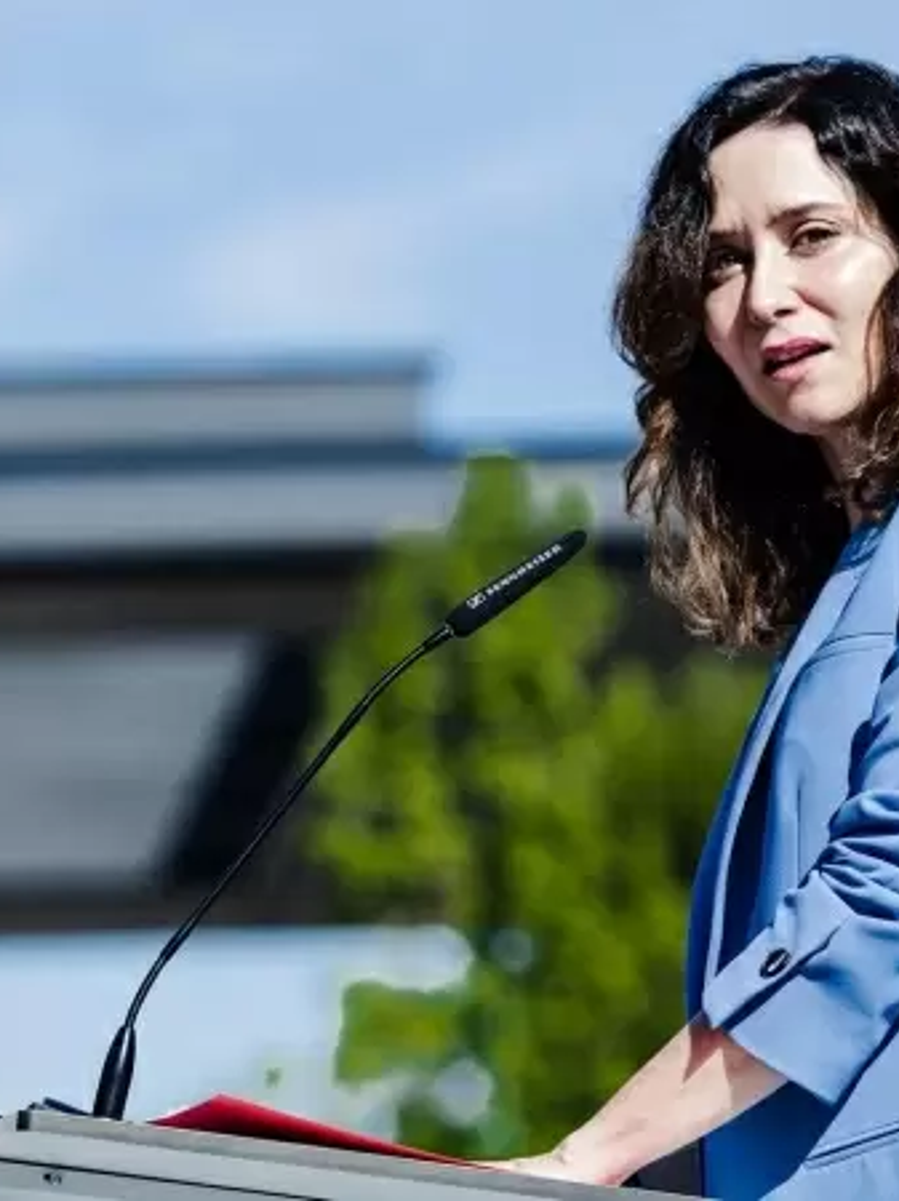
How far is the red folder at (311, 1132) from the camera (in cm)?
626.5
